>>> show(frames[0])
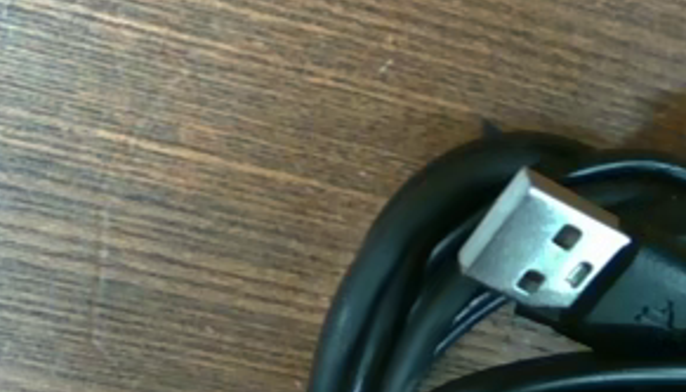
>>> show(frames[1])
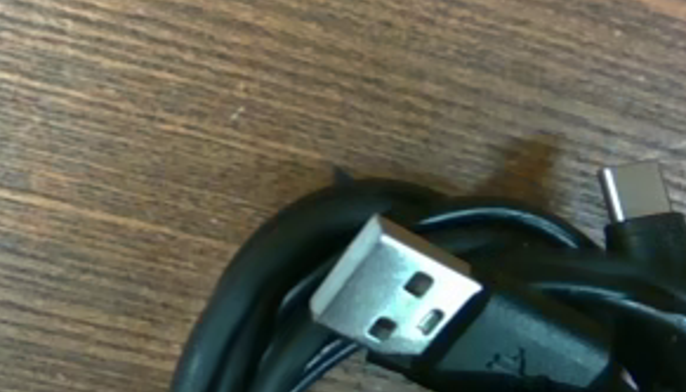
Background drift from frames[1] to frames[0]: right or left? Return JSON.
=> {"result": "right"}
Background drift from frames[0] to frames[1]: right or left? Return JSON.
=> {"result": "left"}
